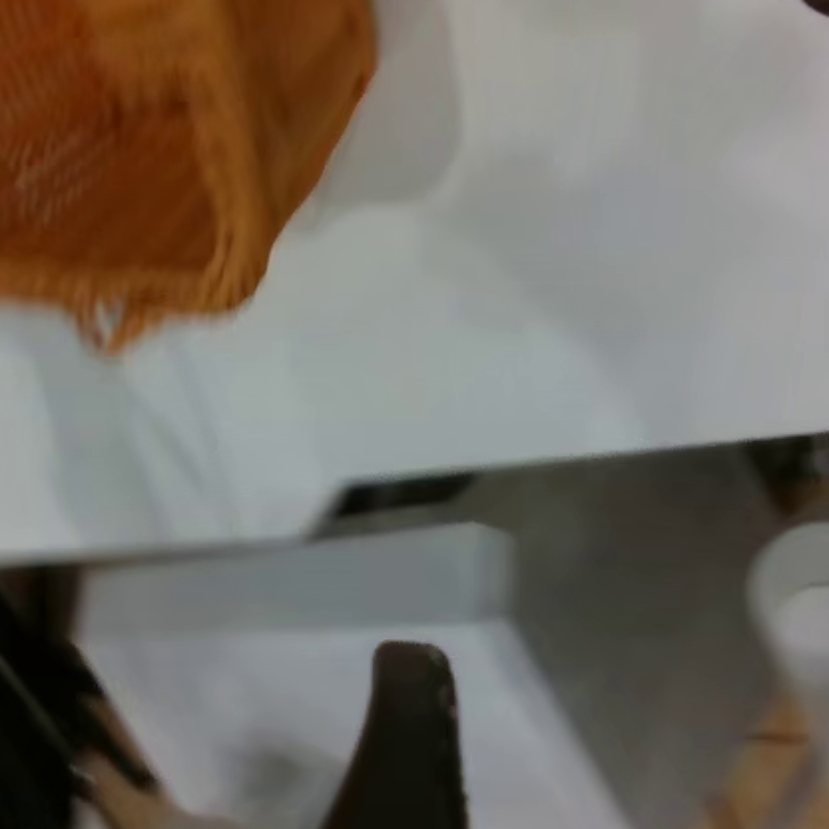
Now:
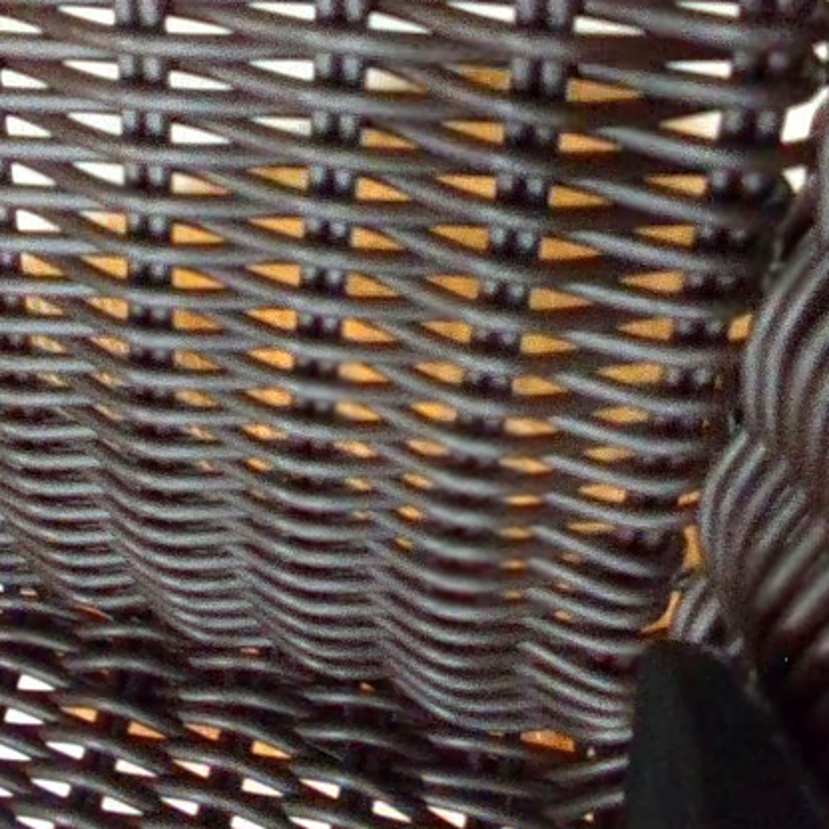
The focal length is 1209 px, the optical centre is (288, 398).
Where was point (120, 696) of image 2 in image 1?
out of view
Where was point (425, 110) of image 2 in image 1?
out of view
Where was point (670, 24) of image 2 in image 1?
out of view
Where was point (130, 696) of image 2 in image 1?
out of view
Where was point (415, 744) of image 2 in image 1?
out of view
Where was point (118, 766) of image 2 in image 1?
out of view
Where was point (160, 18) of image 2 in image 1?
out of view
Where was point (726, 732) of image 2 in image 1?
on the gripper
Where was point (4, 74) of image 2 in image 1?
out of view
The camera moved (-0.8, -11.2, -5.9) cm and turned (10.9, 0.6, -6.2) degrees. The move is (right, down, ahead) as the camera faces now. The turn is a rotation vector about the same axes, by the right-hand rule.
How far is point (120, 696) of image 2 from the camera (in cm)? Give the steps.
Same point in image 1: out of view, so can't triangulate
Depth by eye ≈ 21.6 cm
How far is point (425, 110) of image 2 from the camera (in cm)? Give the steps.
Same point in image 1: out of view, so can't triangulate
Depth by eye ≈ 15.4 cm
